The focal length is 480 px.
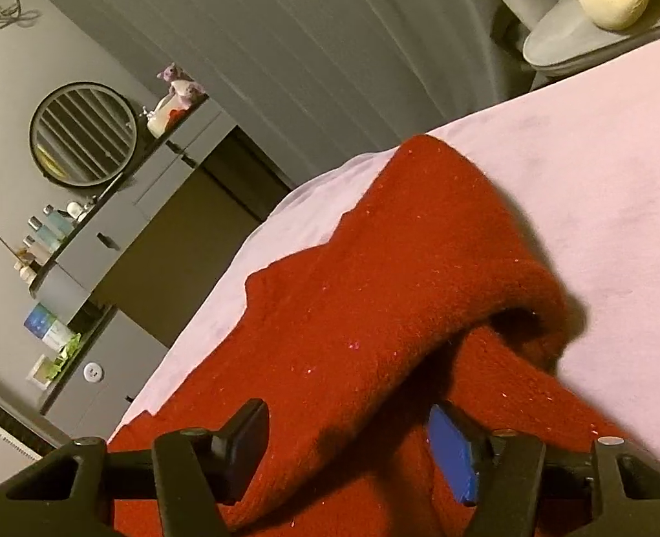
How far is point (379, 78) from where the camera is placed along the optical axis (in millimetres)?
1149

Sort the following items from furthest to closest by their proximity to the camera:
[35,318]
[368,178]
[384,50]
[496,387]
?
[35,318] > [384,50] > [368,178] > [496,387]

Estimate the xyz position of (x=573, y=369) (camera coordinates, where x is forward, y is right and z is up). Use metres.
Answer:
(0.150, 0.084, -0.034)

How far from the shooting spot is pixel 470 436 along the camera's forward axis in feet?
0.305

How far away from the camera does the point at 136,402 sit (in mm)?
508

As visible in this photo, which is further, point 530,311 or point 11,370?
point 11,370

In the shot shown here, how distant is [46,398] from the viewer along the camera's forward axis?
45.86 inches

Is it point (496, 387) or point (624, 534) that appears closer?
point (624, 534)

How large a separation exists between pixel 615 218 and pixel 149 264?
172.4 cm

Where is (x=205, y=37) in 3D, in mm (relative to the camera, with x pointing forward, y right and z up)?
(1336, -385, 713)

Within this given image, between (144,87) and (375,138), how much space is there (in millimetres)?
1045

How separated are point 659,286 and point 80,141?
6.063 ft

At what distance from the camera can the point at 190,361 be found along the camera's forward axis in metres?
0.440

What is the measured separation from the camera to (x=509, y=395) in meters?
0.132

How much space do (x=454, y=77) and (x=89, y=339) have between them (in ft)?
3.833

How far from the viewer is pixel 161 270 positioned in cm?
173.6

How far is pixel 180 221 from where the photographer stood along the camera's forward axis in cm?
180.9

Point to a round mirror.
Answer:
(84, 134)
